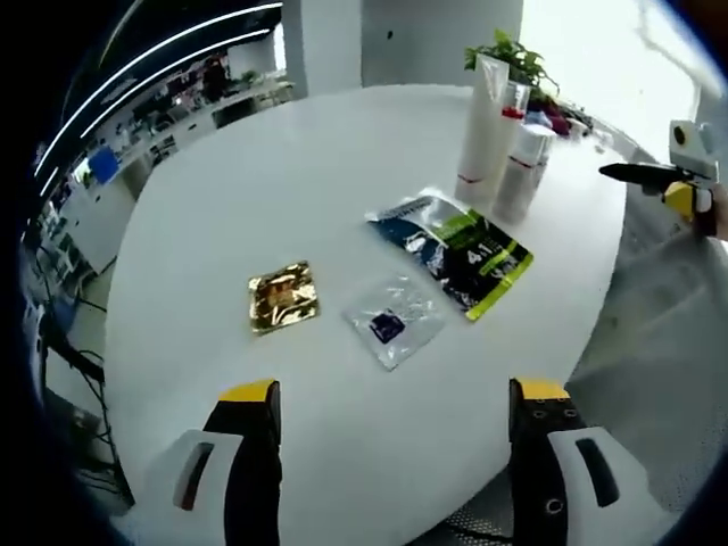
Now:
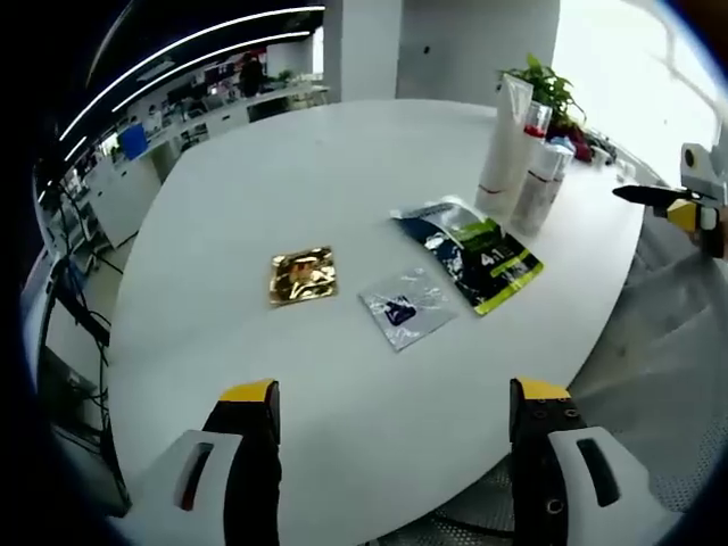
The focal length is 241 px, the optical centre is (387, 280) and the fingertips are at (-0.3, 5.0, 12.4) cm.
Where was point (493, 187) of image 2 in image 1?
[473, 176]
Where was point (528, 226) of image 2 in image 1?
[512, 214]
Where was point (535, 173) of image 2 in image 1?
[517, 158]
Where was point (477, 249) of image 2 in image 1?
[462, 246]
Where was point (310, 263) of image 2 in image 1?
[287, 283]
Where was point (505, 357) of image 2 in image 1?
[500, 361]
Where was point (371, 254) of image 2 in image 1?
[351, 265]
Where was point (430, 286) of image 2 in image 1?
[417, 294]
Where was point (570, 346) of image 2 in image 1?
[564, 340]
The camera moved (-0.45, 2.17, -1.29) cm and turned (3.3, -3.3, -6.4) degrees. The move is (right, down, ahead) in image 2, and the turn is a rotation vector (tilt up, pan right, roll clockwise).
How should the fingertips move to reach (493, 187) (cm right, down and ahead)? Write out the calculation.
In image 1: (473, 176)
Lens distortion: too large to triangulate
Depth by eye: about 27.0 cm
Right of the camera: about 13.5 cm
Down from the camera: about -11.9 cm
Offset = (right, down, depth) - fingertips = (13.5, -11.9, 27.0) - (-0.3, 5.0, 12.4) = (13.8, -16.9, 14.6) cm
Between the fingers? no
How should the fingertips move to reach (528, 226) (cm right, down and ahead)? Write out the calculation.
In image 1: (512, 214)
Lens distortion: too large to triangulate
Depth by eye: about 26.9 cm
Right of the camera: about 18.3 cm
Down from the camera: about -6.9 cm
Offset = (right, down, depth) - fingertips = (18.3, -6.9, 26.9) - (-0.3, 5.0, 12.4) = (18.6, -11.9, 14.5) cm
Between the fingers? no
